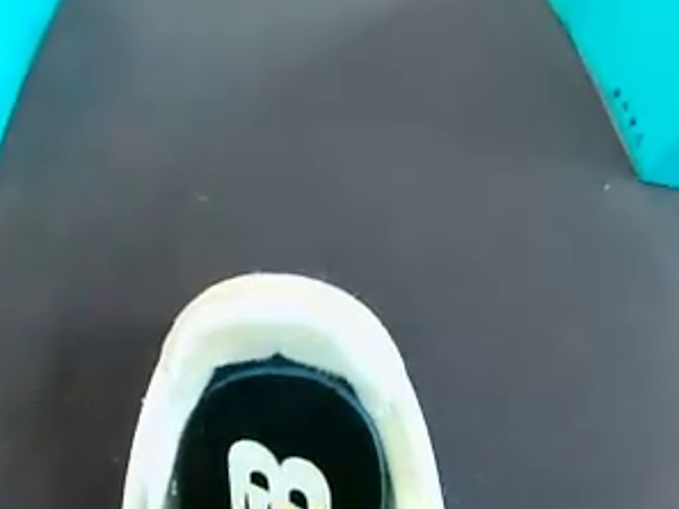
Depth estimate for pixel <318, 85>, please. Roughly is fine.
28 cm.
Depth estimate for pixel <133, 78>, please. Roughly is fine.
27 cm.
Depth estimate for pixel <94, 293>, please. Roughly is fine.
21 cm.
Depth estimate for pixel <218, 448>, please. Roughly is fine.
11 cm.
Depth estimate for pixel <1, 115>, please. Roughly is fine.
24 cm.
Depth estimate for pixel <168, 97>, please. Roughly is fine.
27 cm.
